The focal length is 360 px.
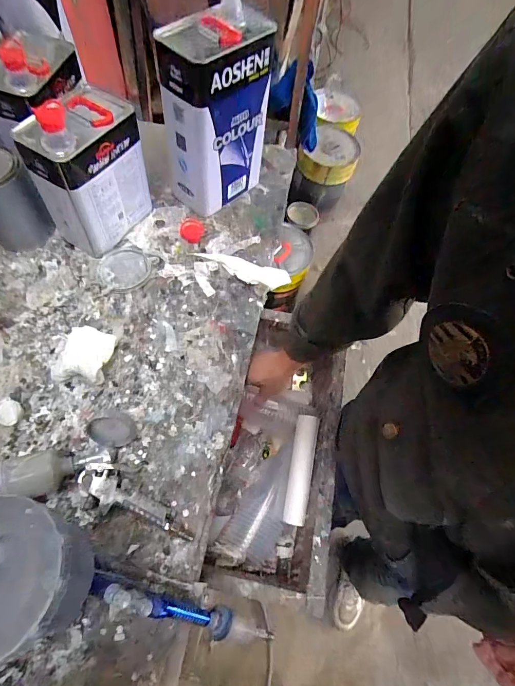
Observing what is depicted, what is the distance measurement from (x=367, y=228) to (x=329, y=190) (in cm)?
141.9

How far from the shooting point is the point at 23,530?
0.232 metres

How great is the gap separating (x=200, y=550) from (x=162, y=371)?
26.2 cm

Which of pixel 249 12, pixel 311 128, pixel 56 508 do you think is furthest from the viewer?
pixel 311 128

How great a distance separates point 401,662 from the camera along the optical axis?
3.689 feet

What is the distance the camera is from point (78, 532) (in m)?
0.428

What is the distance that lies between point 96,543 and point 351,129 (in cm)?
179.3

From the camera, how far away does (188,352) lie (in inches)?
22.65

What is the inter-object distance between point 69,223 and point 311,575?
683 millimetres

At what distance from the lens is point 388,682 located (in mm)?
1082

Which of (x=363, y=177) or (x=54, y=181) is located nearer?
(x=54, y=181)

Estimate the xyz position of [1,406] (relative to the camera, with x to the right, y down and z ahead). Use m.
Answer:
(-0.374, 0.094, 0.498)

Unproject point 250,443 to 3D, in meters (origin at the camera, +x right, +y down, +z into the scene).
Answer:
(-0.017, 0.211, 0.732)

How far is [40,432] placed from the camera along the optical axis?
1.631 ft

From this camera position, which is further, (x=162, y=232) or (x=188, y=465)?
(x=162, y=232)

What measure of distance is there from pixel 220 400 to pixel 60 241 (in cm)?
43.9

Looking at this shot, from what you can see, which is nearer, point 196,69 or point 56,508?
point 56,508

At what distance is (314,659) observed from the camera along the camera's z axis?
109.1 cm

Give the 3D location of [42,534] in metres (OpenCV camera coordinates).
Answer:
(-0.151, 0.134, 0.233)

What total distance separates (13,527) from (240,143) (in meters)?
0.664

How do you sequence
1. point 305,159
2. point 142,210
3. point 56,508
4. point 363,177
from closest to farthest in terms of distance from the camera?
1. point 56,508
2. point 142,210
3. point 305,159
4. point 363,177

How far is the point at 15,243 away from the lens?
25.74 inches

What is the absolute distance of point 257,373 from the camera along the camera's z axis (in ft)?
1.957
